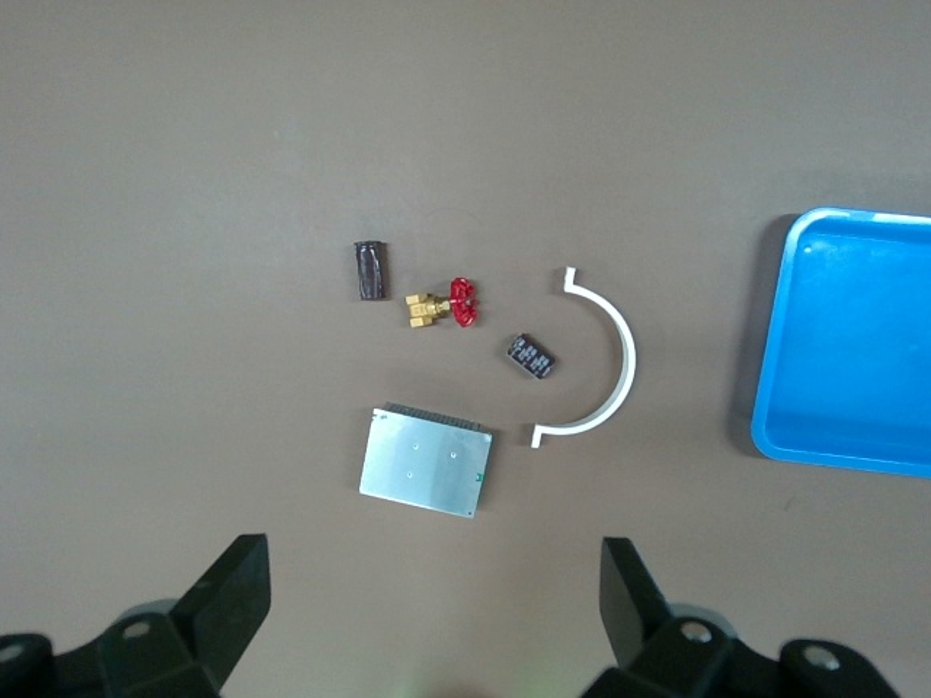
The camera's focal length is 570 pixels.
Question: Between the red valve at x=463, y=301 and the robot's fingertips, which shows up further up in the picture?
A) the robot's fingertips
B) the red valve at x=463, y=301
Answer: B)

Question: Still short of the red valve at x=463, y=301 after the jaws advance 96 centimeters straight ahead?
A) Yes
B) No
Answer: B)

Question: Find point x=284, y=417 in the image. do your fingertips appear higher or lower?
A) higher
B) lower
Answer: B)

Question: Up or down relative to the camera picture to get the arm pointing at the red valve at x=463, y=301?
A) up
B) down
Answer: A)

